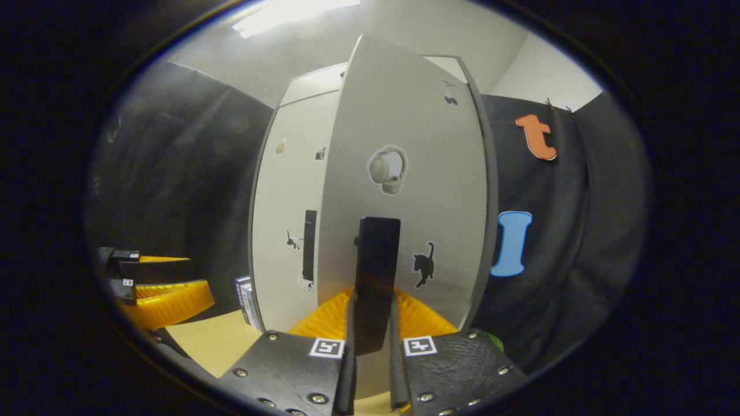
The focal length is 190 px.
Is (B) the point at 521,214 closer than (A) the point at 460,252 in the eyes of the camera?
No

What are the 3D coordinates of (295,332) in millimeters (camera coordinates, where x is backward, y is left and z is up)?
(-73, 40, -73)

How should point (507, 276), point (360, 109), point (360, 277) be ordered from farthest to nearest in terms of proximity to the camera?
point (507, 276), point (360, 109), point (360, 277)

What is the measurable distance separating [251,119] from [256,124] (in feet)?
0.164

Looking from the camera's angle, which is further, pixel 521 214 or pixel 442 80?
pixel 521 214

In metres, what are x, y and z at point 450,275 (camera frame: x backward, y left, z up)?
(-0.182, -0.088, -0.079)

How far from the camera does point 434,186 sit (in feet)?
0.582

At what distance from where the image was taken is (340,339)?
0.070 m

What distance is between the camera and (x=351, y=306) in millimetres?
112

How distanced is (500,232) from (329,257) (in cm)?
67.7

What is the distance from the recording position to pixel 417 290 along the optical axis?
171 millimetres

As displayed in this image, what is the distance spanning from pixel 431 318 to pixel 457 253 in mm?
112

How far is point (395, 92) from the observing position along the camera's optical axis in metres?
0.173

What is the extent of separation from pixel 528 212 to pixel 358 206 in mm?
736

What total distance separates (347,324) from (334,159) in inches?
5.54

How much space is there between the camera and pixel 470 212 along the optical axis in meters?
0.191

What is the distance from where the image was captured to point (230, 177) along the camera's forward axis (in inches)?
22.74

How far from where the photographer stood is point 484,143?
0.662 ft

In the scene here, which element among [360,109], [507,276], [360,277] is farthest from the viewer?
[507,276]

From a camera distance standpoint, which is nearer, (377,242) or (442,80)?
(377,242)

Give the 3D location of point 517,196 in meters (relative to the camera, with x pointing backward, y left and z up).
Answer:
(-0.554, -0.571, 0.070)

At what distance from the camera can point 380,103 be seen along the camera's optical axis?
0.548 feet

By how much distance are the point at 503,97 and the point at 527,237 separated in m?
0.789
